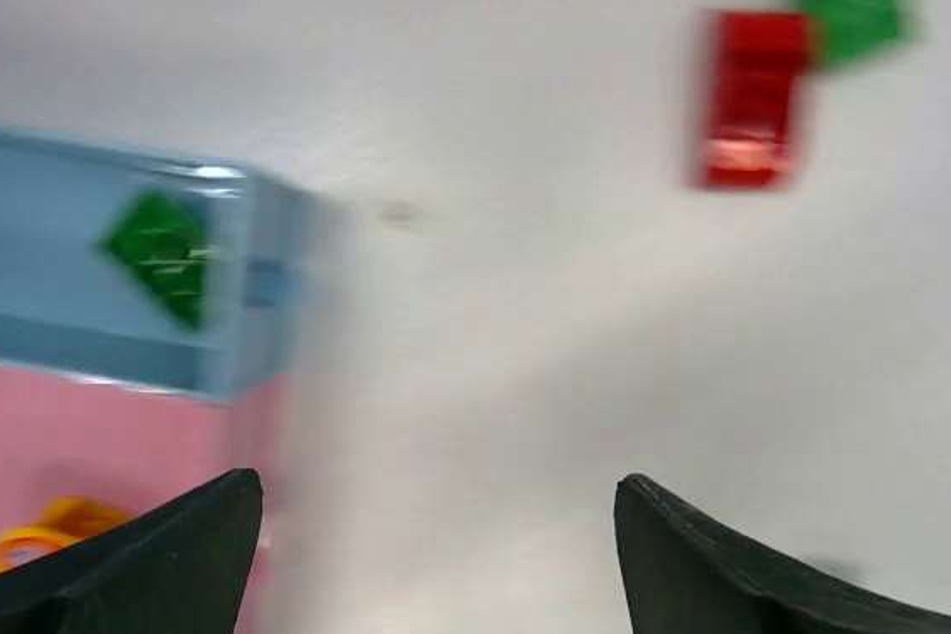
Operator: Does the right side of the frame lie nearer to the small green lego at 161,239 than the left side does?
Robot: No.
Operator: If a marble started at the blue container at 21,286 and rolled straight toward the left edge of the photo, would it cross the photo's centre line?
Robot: No.
